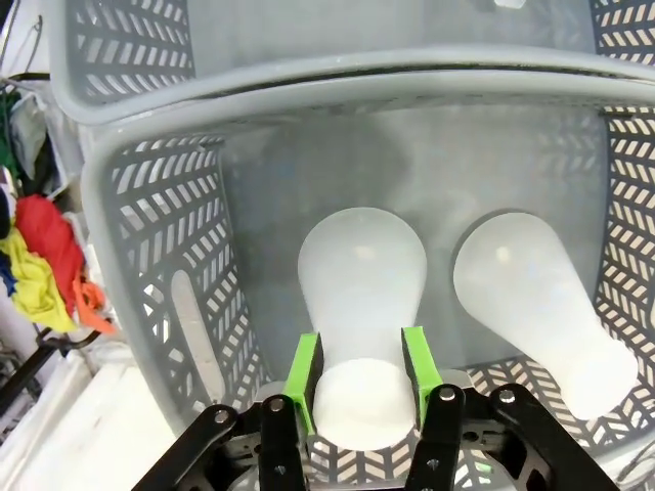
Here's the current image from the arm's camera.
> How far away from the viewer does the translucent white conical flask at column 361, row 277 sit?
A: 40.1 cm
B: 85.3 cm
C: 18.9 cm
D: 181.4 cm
C
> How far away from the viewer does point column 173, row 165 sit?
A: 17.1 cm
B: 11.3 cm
A
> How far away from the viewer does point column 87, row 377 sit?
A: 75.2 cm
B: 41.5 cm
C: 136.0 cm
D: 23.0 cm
C
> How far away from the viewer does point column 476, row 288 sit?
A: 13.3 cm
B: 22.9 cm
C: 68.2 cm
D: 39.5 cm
B
